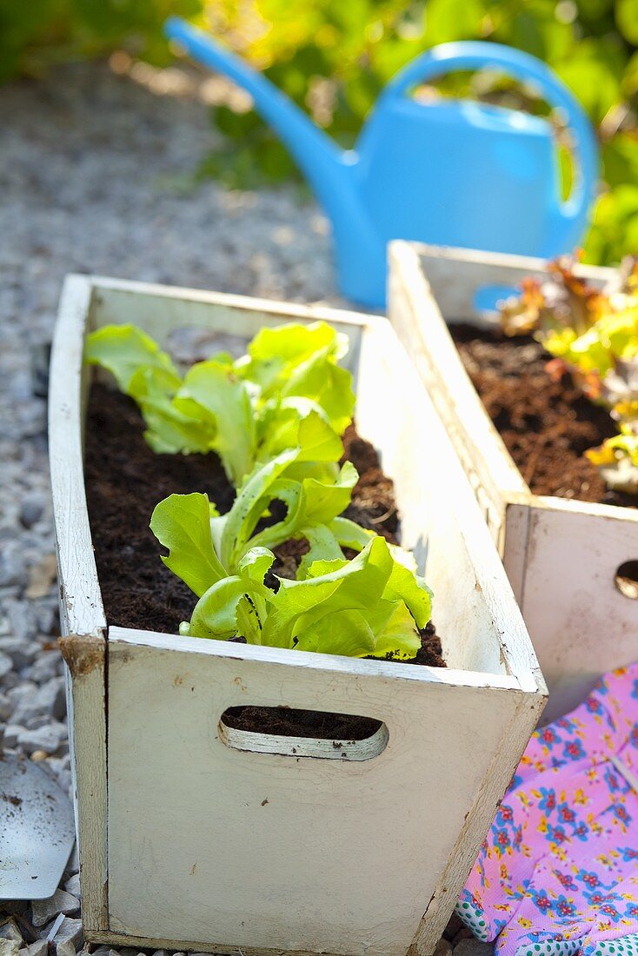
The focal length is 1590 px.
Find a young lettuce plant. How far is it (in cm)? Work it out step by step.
Pixel: (302, 603)
Opposite edges: (153, 531), (425, 624)
Span in pixels = sqrt((425 - 153)^2 + (624 - 531)^2) = 287 px
True span ≈ 14.3 cm
Distance from the camera = focal length * true span / span in pixels = 1590 * 14.3 / 287 = 79.2 cm
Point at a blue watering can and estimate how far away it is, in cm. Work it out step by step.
Pixel: (432, 162)
Opposite edges: (169, 36), (593, 193)
Span in pixels = sqrt((593 - 169)^2 + (193 - 36)^2) = 452 px
True span ≈ 41.6 cm
Distance from the camera = focal length * true span / span in pixels = 1590 * 41.6 / 452 = 146.3 cm
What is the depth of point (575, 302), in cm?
116.3
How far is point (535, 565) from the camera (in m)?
0.92
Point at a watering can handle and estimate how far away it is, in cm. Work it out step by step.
Pixel: (528, 75)
Opposite edges: (432, 48), (597, 159)
Span in pixels = sqrt((597 - 432)^2 + (159 - 48)^2) = 199 px
True span ≈ 17.5 cm
Distance from the camera = focal length * true span / span in pixels = 1590 * 17.5 / 199 = 139.8 cm
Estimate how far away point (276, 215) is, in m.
1.81
